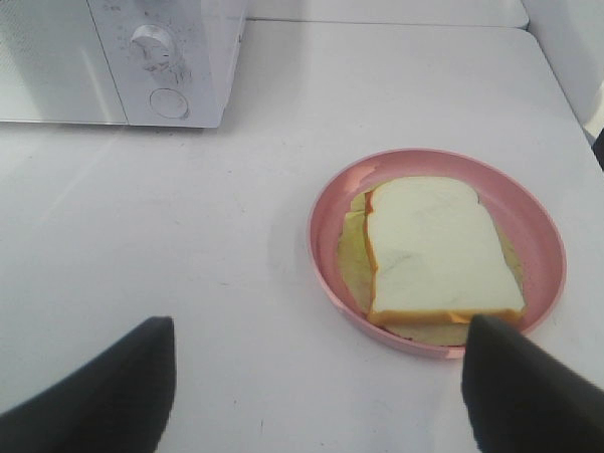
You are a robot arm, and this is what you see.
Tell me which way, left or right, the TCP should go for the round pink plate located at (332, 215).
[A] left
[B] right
[B] right
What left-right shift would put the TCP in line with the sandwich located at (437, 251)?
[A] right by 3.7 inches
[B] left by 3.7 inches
[A] right by 3.7 inches
